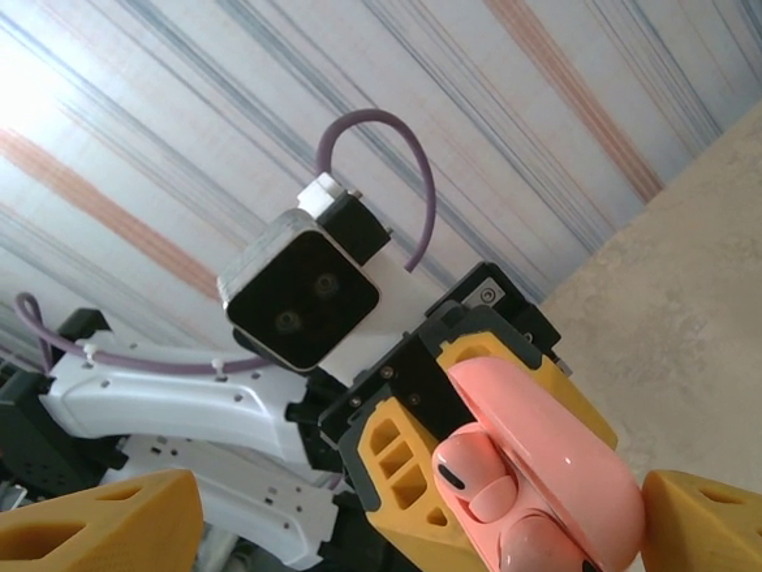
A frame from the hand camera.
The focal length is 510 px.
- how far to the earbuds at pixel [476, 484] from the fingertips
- 22 millimetres
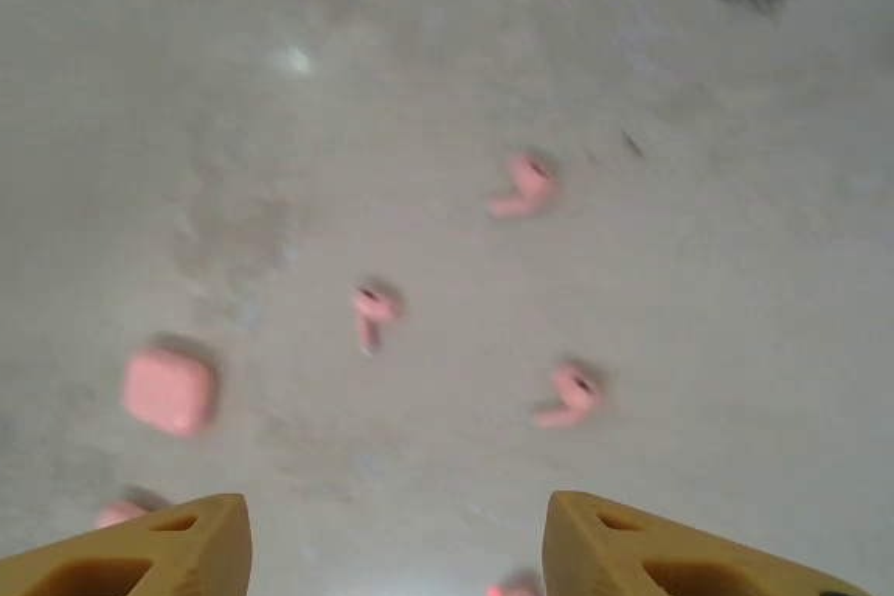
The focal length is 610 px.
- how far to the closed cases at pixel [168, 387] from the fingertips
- 284 millimetres
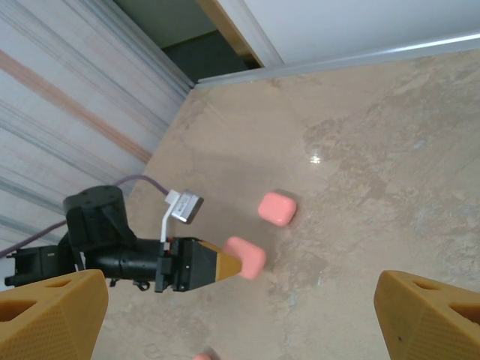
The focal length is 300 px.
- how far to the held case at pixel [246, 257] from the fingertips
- 305 millimetres
